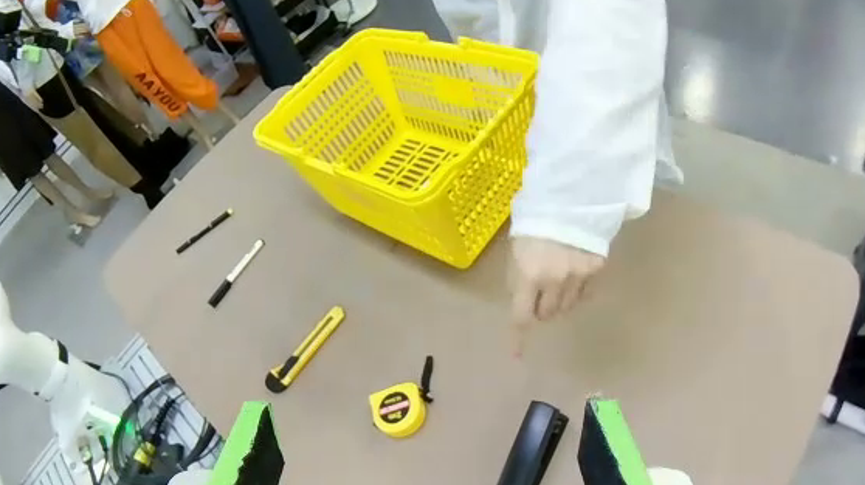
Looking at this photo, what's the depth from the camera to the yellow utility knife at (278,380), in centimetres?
71.2 cm

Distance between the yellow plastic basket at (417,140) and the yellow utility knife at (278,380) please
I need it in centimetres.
44.3 cm

